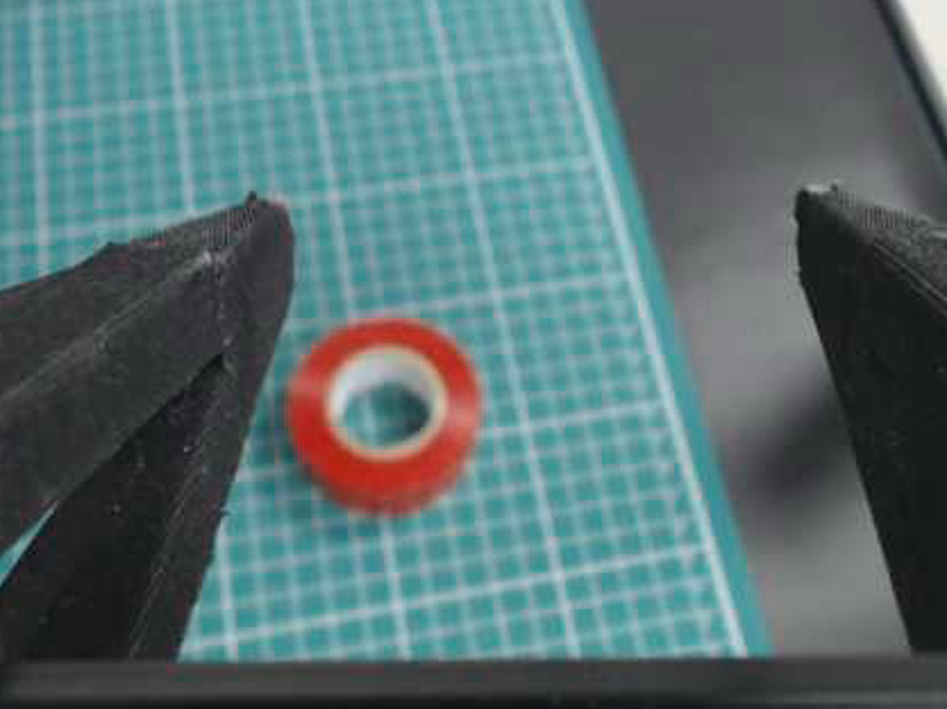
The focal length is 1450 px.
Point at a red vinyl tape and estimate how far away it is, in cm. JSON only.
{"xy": [398, 478], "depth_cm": 44.9}
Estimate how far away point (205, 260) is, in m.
0.132
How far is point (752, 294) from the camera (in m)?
0.526
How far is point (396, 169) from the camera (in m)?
0.538
